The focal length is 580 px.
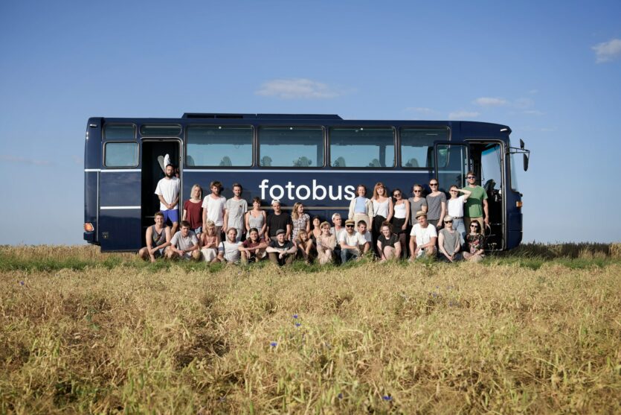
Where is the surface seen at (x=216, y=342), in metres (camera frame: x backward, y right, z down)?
(-5.65, -0.91, 1.30)

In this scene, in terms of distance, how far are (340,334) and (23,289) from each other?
15.8ft

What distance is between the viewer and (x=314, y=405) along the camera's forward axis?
12.5ft

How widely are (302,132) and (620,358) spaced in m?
10.6

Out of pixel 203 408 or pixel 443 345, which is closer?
pixel 203 408

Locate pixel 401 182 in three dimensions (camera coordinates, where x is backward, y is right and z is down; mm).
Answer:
(-14453, 2262, -625)

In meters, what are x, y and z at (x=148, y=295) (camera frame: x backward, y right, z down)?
(-7.34, -2.04, 1.10)

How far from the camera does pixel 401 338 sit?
4.98 meters

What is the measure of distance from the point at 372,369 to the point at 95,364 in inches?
91.8

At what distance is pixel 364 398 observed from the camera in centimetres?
392

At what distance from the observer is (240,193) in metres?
13.7

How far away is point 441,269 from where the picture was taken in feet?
34.3

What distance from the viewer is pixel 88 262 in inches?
491

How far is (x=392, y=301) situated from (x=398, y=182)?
7866 millimetres

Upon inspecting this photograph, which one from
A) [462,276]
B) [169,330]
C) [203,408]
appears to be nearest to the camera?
[203,408]

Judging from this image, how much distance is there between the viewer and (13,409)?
4227 mm

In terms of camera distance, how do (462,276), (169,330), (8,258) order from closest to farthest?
(169,330) < (462,276) < (8,258)

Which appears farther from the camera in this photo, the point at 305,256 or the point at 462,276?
the point at 305,256

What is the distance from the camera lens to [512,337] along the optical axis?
5113 millimetres

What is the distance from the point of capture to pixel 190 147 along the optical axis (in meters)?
14.3

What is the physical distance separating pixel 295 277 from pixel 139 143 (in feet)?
22.7

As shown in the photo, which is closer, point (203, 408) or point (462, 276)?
point (203, 408)

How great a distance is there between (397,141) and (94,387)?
11.2 meters
